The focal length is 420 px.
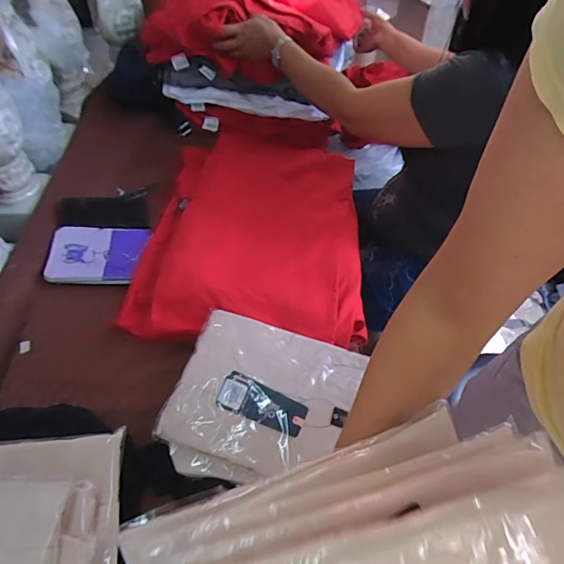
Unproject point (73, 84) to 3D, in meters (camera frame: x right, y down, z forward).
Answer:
(-0.522, -0.494, 1.063)

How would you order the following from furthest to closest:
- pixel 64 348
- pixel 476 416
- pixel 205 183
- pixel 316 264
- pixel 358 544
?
1. pixel 205 183
2. pixel 316 264
3. pixel 64 348
4. pixel 476 416
5. pixel 358 544

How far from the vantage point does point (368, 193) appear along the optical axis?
111.1 centimetres

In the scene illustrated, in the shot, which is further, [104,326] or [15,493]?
[104,326]

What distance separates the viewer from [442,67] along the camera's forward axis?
0.66m

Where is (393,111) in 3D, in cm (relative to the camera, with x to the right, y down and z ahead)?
(18.8, -28.7, 71.5)

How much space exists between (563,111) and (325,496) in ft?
0.86

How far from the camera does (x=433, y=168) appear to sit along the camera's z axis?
743 millimetres

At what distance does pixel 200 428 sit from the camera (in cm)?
56.2

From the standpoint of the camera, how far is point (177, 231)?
0.81 metres

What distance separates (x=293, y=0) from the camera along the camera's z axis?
3.492 feet

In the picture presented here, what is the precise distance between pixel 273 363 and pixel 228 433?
118mm

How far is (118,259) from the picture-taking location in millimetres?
749

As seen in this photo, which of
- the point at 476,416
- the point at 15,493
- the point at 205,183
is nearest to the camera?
the point at 15,493

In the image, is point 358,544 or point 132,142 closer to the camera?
point 358,544

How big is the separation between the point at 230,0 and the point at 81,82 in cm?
44.9

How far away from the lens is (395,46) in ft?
3.83

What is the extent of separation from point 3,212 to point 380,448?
891 millimetres

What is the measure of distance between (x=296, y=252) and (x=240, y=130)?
370mm

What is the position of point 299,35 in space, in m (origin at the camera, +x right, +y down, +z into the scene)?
(0.036, -0.502, 0.864)

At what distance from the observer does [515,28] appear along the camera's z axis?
60.8 centimetres

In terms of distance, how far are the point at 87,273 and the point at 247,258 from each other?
0.940 ft

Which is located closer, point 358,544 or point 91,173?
point 358,544
